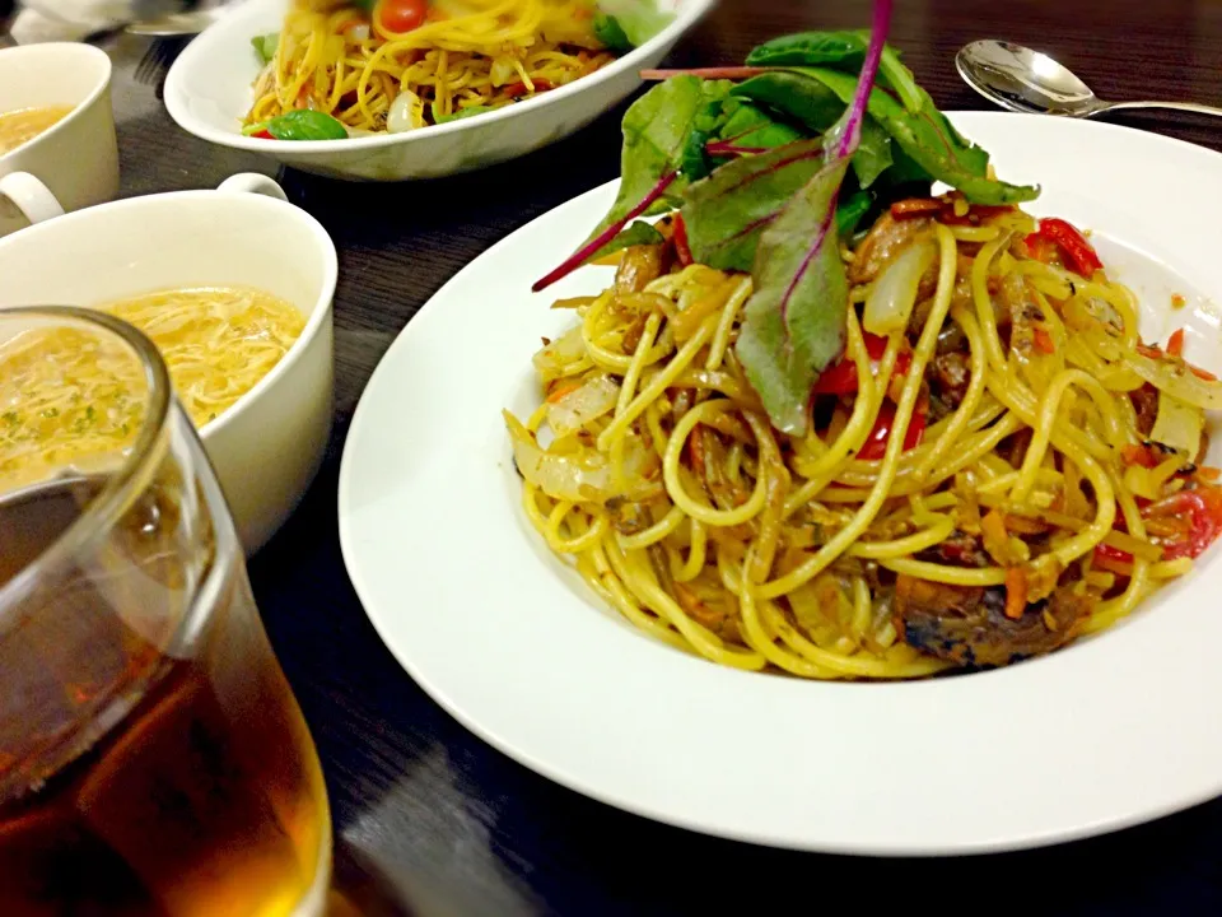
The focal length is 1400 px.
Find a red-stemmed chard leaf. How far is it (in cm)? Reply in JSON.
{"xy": [648, 161], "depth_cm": 35.7}
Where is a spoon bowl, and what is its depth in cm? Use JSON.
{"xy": [1025, 79], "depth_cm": 50.2}
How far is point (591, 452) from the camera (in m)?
0.38
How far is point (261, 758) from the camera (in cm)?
27.0
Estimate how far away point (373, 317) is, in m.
0.45
